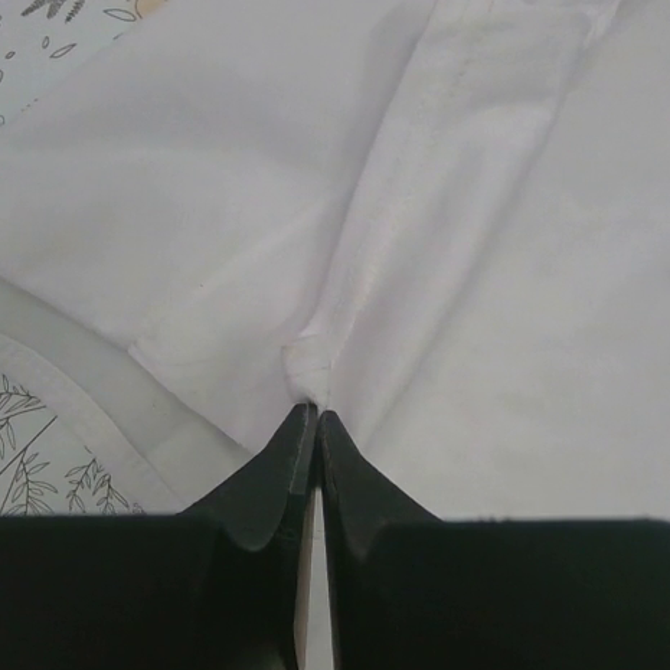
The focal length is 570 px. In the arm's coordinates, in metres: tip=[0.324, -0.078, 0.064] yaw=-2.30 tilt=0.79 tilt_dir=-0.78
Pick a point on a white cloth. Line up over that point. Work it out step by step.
White cloth: at (480, 226)
Going straight down, the gripper lands at: (308, 388)
Gap right in the image ~ 0.057 m
Gap up in the image ~ 0.056 m
Image right, in the arm's axes = (cos(yaw), sin(yaw)) = (cos(-2.30), sin(-2.30)) = (-0.666, -0.746)
Image up, in the arm's axes = (-sin(yaw), cos(yaw)) = (0.746, -0.666)
Move = gap right * image right + gap up * image up = 0.057 * (-0.666, -0.746) + 0.056 * (0.746, -0.666) = (0.004, -0.080) m
New position = tip + move = (0.324, -0.078) + (0.004, -0.080) = (0.328, -0.158) m
Length of the move = sqrt(0.004**2 + (-0.080)**2) = 0.080 m
Lined up before the move (within 0.02 m)? 0.080 >= 0.02, so no
